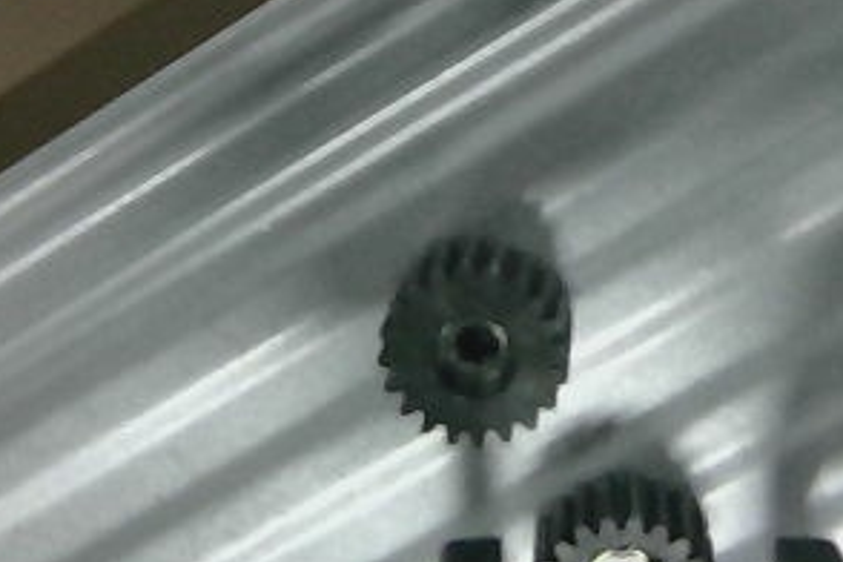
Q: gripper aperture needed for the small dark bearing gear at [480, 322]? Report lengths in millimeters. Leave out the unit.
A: 21
